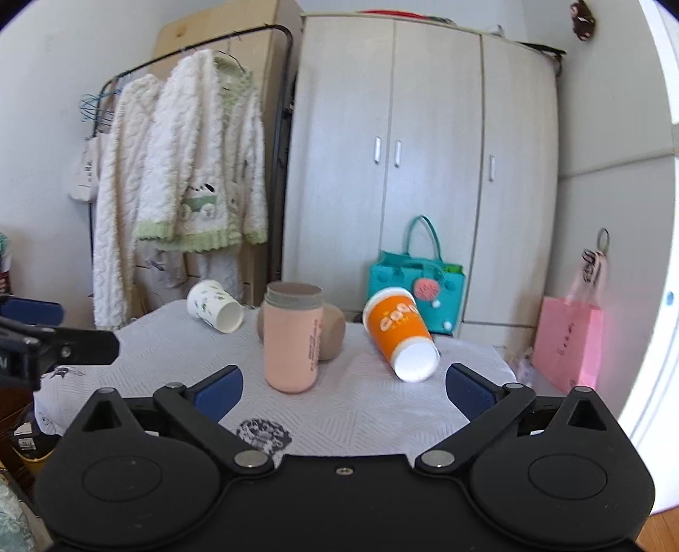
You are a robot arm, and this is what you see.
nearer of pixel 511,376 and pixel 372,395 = pixel 372,395
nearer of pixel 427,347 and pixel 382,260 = pixel 427,347
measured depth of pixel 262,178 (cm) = 105.0
